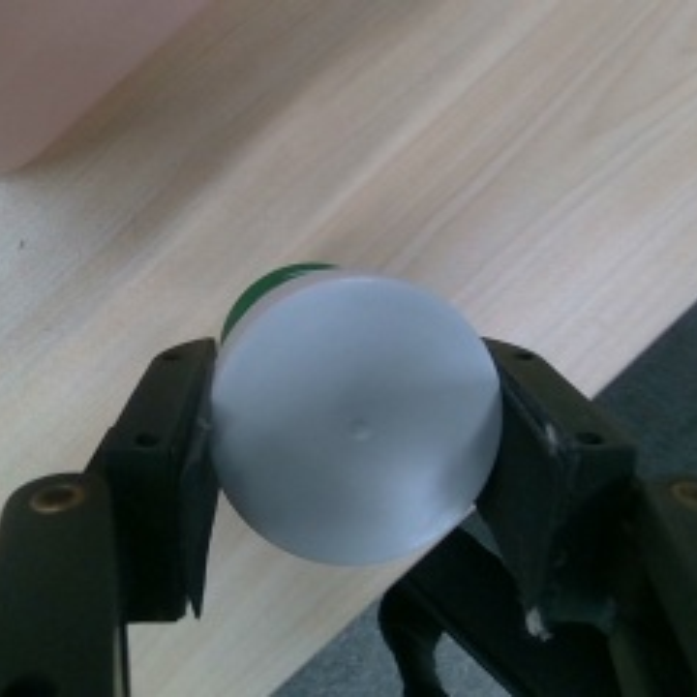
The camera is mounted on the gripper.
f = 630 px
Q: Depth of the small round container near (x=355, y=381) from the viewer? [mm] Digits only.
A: 84
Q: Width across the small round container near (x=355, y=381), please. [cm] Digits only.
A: 3.9
